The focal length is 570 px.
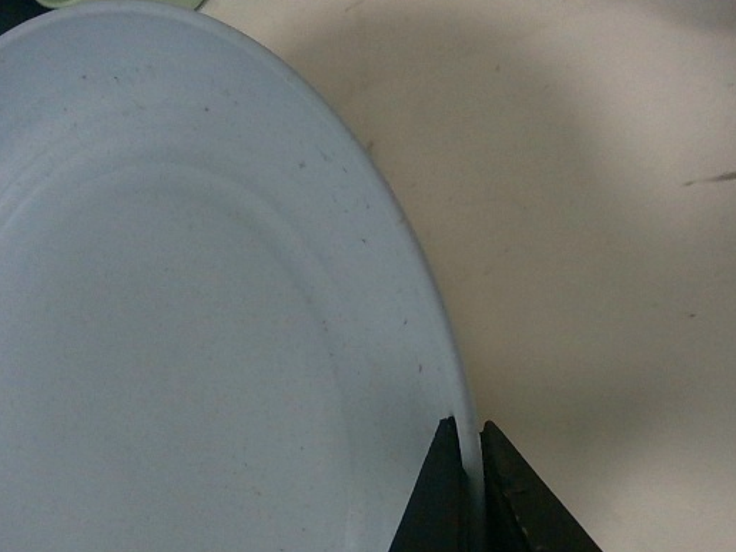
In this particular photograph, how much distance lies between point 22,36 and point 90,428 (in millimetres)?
105

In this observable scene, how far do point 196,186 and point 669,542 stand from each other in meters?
0.153

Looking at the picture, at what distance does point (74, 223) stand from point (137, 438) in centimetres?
6.7

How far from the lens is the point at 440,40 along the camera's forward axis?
8.52 inches

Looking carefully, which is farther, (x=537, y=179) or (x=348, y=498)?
(x=537, y=179)

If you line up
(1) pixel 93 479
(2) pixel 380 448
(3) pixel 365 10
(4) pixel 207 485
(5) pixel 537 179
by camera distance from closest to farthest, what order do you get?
(2) pixel 380 448 < (4) pixel 207 485 < (1) pixel 93 479 < (5) pixel 537 179 < (3) pixel 365 10

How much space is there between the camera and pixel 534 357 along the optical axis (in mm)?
169

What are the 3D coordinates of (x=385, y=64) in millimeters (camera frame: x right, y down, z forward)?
(7, -83, 228)

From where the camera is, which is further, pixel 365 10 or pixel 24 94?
pixel 365 10

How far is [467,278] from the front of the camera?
7.39 inches

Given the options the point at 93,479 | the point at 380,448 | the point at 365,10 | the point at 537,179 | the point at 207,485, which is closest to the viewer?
the point at 380,448

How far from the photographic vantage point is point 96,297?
163 millimetres

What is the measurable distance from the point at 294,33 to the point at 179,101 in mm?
131

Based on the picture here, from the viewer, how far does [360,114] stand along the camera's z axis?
0.229 m

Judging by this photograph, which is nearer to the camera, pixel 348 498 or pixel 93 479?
pixel 348 498

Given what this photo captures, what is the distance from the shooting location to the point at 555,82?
0.186 meters

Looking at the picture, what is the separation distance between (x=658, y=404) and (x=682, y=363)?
0.50 inches

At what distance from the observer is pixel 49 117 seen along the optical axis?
168 mm

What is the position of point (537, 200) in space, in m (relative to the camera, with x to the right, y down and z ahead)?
(0.054, -0.024, 0.180)

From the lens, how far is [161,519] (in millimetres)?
143

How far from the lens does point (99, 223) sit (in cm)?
16.6

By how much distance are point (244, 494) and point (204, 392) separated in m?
0.026

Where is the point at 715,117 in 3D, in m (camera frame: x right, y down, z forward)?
(0.098, -0.045, 0.156)
